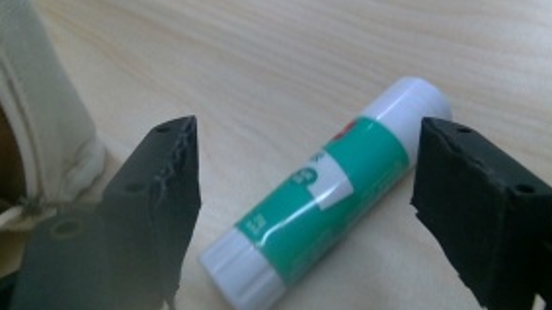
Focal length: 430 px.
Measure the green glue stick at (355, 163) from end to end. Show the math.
True size ≈ 9.6 cm
Edge pixels: (223, 293), (432, 88)
Apparent size = √((432 - 223)² + (293 - 88)²) = 293 px
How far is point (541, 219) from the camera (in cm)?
6.8
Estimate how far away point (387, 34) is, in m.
0.197
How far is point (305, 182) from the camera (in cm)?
13.0
